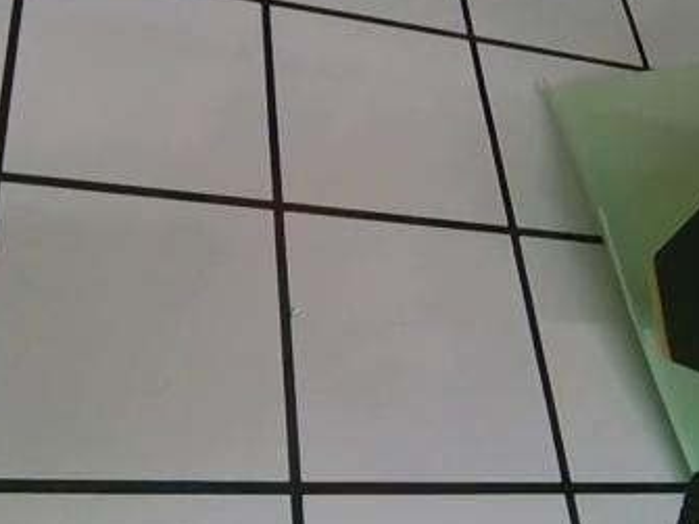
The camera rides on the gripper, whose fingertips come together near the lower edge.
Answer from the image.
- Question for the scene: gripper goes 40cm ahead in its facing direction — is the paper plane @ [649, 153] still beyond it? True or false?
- false
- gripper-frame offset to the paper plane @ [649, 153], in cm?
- 16.8cm right / 7.1cm down / 27.5cm forward
